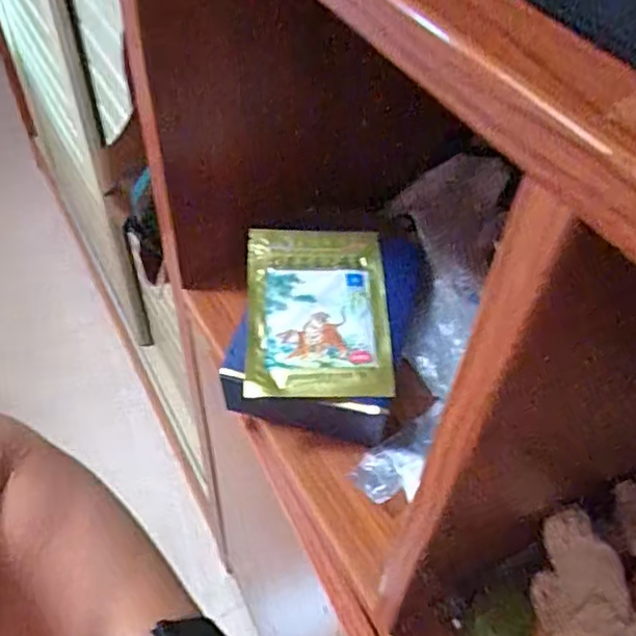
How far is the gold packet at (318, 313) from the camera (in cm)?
54.6
